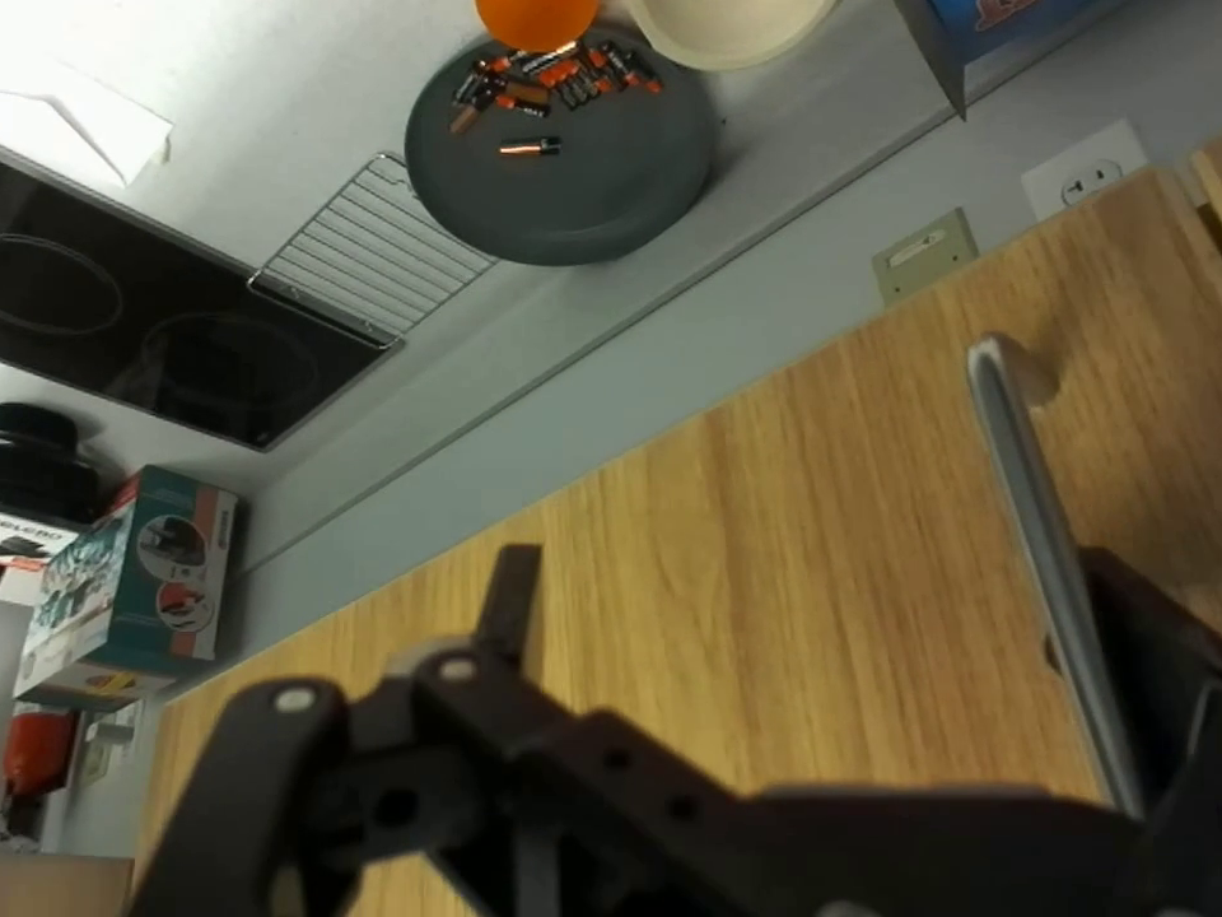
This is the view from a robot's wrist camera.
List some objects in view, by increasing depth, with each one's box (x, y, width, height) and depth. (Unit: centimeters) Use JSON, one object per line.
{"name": "wall power outlet", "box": [1022, 120, 126, 100], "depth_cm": 58.5}
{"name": "dark gray plate", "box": [405, 29, 312, 237], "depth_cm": 80.8}
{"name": "metal wire rack", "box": [248, 153, 247, 186], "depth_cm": 90.8}
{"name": "teal cardboard box", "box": [14, 466, 224, 246], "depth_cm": 110.1}

